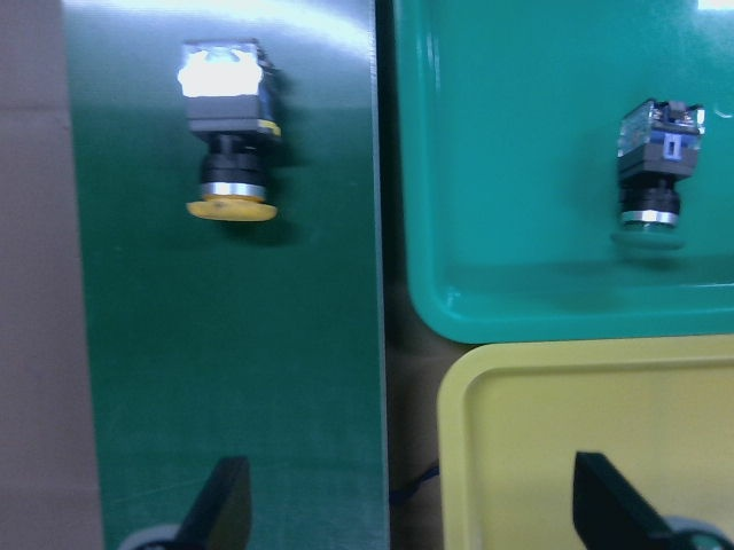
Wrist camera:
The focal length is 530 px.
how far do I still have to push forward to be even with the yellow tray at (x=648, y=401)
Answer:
16.3 centimeters
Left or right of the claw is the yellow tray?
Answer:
right
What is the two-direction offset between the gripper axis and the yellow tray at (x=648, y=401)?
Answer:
15.9 centimeters right; 3.5 centimeters down
